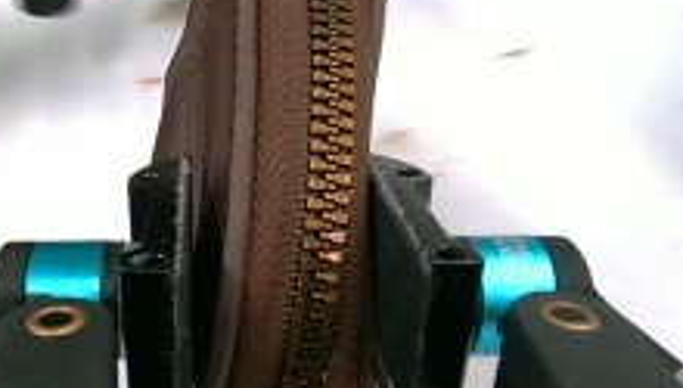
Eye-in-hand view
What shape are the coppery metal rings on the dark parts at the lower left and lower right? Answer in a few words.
Round, looking slightly oval
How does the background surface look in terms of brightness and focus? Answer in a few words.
Very bright and blurry
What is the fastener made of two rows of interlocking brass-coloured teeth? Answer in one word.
Zipper
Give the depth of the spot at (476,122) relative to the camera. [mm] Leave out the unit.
213
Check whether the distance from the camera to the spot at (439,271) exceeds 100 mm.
Nope
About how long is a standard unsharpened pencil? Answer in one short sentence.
A standard unsharpened pencil is about 19 centimetres long.
